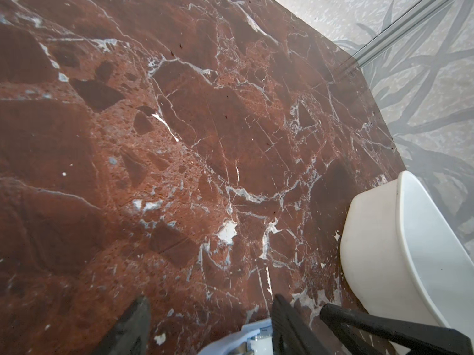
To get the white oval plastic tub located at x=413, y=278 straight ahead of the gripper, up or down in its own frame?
Go down.
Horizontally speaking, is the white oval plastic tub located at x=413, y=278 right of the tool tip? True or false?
True.
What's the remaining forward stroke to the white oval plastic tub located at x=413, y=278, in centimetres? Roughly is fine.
That'd be 6 cm.
